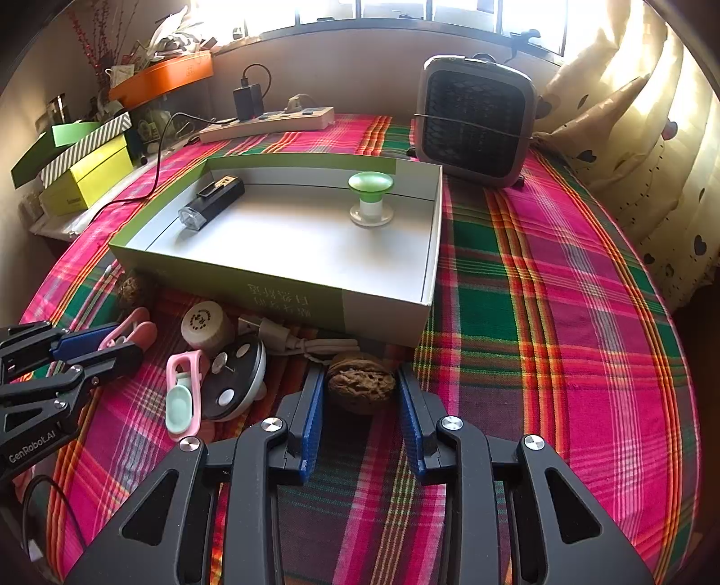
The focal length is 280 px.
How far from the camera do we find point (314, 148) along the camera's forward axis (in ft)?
1.029

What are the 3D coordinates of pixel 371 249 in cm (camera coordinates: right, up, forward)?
(0.9, 3.5, 18.2)

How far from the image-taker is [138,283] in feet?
0.459

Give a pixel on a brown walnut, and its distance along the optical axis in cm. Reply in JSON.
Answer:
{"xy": [362, 383], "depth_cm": 10.4}

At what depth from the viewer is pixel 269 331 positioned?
12.6cm

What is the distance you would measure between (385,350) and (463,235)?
11.8cm

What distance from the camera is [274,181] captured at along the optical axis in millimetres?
244

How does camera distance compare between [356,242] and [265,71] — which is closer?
[356,242]

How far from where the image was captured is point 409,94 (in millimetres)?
433

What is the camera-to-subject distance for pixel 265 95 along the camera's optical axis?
486 millimetres

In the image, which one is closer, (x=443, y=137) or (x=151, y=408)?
(x=151, y=408)

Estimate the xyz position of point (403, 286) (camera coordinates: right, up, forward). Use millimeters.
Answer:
(27, 9, 161)

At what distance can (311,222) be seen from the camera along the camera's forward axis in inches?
8.01

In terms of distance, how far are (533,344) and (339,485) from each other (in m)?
0.127

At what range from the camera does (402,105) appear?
1.496 feet

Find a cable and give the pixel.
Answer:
[306,344]

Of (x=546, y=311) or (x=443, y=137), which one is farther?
(x=443, y=137)

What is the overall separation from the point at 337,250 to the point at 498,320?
11.1cm

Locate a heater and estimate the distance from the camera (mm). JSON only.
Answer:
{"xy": [476, 117], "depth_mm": 197}

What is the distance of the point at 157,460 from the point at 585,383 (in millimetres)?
239
